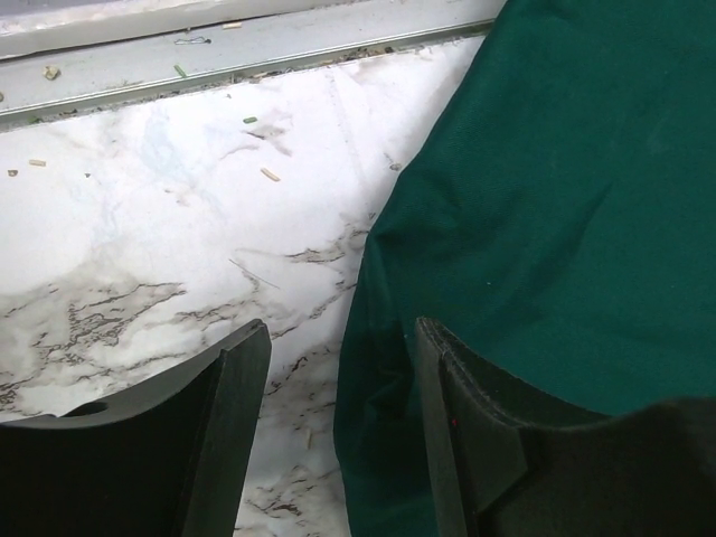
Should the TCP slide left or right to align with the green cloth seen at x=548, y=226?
right
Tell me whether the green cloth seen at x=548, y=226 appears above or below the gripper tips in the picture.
above
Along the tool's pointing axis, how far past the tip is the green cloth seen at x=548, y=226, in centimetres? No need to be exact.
5
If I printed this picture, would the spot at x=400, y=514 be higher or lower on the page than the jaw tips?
lower
